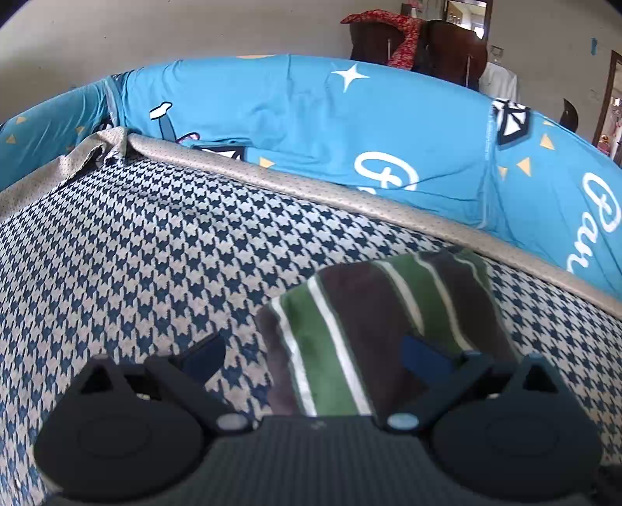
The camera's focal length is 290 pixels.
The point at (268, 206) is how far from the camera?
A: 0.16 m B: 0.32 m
B
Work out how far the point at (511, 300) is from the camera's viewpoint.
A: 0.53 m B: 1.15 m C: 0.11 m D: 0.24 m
D
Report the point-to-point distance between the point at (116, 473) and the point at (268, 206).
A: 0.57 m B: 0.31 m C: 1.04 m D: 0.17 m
B
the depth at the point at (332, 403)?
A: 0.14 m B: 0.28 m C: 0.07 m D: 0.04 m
A
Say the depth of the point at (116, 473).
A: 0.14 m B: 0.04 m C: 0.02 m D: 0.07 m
B
